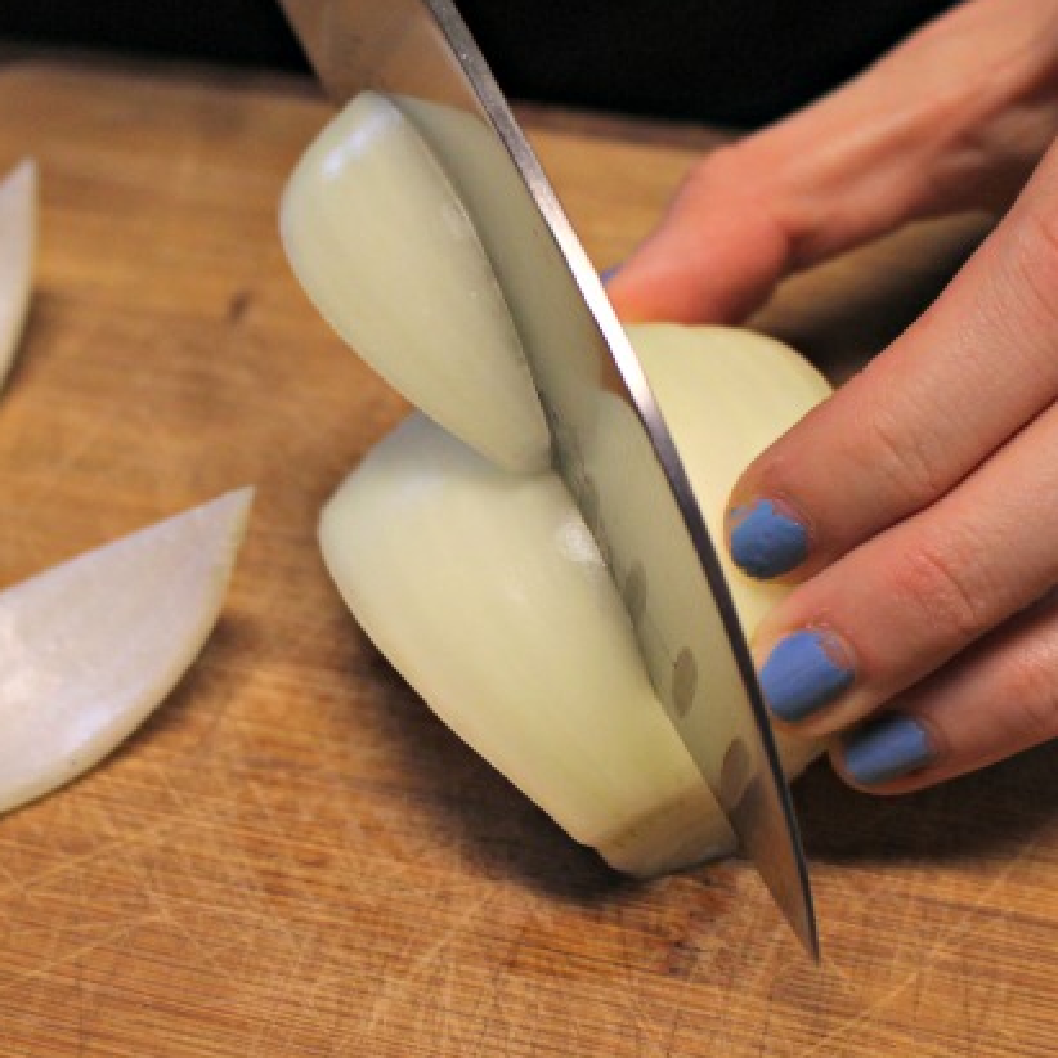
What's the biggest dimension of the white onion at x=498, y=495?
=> 9.6 centimetres.
